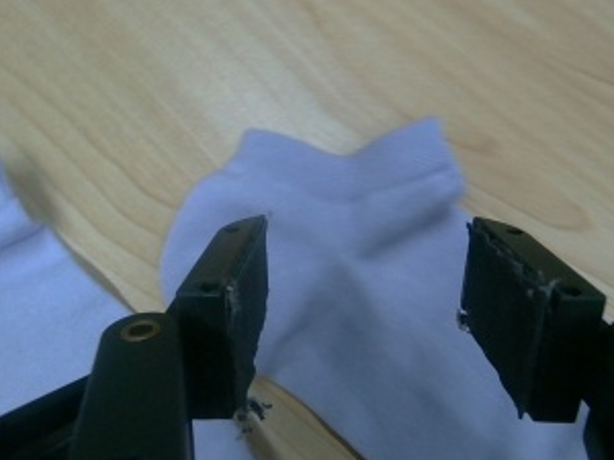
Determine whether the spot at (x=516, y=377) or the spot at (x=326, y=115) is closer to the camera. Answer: The nearer one is the spot at (x=516, y=377).
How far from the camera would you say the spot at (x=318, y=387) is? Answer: Close to 13.4cm.
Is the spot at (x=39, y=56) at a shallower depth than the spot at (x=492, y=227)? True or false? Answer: False.
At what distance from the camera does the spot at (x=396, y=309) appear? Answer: Depth: 14.2cm.
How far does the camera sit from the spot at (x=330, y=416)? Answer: Depth: 13.1cm.
